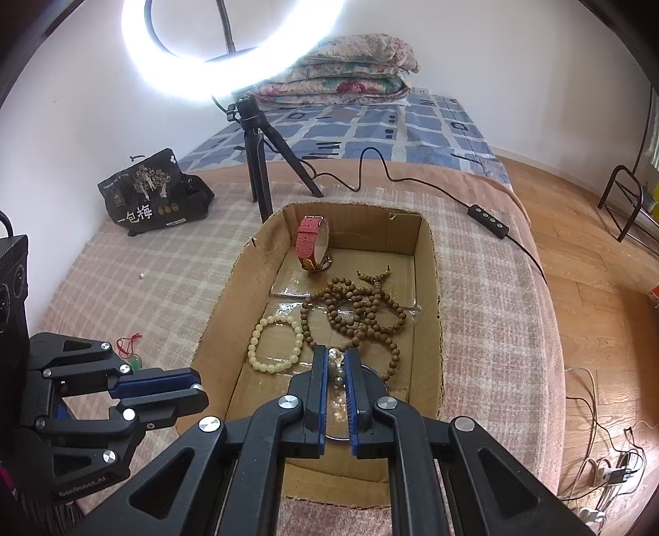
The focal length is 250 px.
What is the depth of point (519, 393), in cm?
17.5
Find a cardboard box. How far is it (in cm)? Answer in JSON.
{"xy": [369, 239], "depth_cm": 28.7}
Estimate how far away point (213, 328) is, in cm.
19.2
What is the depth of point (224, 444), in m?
0.063
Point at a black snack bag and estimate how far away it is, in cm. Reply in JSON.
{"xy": [149, 196], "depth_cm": 35.1}
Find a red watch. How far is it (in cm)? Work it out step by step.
Pixel: (312, 240)
Endpoints: (310, 216), (314, 271)
Size in the image = sqrt((314 - 310)^2 + (271 - 216)^2) = 55 px
Actual size ≈ 5.8 cm
Distance = focal length * actual size / size in the image = 250 * 5.8 / 55 = 26.4 cm
